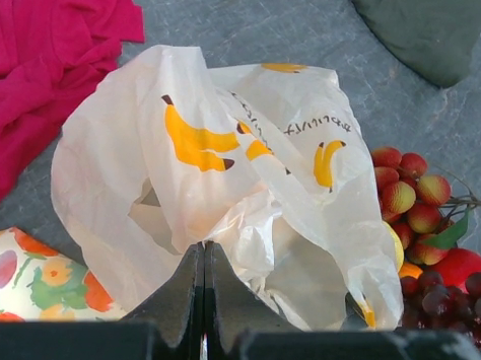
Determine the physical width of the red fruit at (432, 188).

4.0 centimetres

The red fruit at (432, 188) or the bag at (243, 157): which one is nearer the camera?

The bag

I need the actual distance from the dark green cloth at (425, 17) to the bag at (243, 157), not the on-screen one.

63.8 centimetres

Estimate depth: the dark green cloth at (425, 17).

65.0 centimetres

